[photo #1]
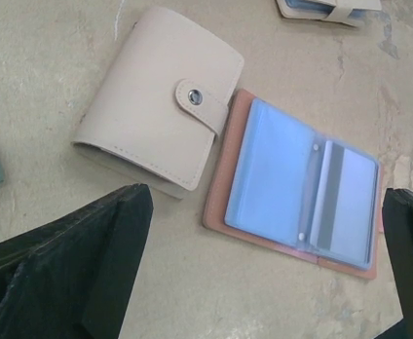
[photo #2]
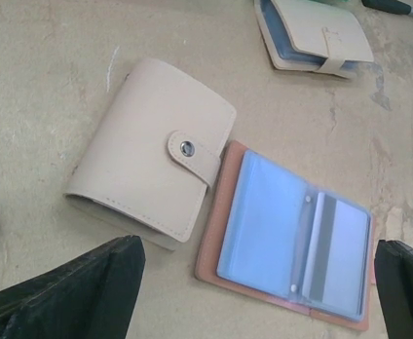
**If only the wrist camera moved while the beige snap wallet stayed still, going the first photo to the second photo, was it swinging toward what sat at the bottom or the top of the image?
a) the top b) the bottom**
a

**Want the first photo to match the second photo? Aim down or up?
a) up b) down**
a

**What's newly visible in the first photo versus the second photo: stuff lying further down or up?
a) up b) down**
b

